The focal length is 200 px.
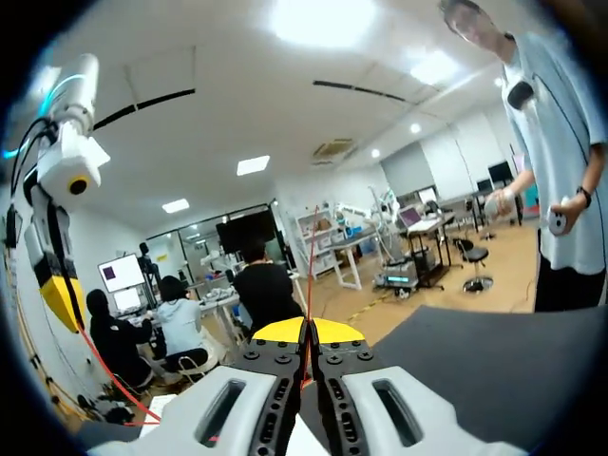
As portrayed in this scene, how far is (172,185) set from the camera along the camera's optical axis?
2.94 m

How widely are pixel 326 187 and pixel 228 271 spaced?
3338mm

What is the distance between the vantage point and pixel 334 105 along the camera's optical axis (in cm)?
236.0

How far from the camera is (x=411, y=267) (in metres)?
2.21

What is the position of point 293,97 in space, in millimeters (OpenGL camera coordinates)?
(-186, 1569, -1948)

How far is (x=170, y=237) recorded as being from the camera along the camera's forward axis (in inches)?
185.91

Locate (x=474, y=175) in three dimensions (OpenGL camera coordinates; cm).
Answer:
(367.4, 126.5, -318.5)

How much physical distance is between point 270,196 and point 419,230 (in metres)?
4.34

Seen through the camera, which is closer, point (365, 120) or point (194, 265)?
point (365, 120)

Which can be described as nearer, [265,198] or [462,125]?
[462,125]

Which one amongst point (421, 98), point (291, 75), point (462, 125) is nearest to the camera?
point (291, 75)

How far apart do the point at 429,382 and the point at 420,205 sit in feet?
17.98

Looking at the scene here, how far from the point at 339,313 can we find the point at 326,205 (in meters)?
3.09

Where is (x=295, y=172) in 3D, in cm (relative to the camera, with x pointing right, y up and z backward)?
(-31.9, 144.8, -470.4)

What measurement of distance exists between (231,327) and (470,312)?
1775 mm

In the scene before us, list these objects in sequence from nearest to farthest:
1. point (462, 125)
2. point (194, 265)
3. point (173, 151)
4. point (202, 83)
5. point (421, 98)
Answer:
point (202, 83)
point (173, 151)
point (421, 98)
point (462, 125)
point (194, 265)

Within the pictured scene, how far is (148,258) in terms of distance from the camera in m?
2.42

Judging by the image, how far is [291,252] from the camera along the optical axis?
216.49 inches

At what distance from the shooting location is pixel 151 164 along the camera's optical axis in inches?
80.58

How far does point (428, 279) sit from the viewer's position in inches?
83.66

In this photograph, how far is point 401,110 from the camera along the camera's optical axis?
282.3 cm

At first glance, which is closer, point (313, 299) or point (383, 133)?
point (313, 299)

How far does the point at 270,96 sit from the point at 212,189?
2778 mm
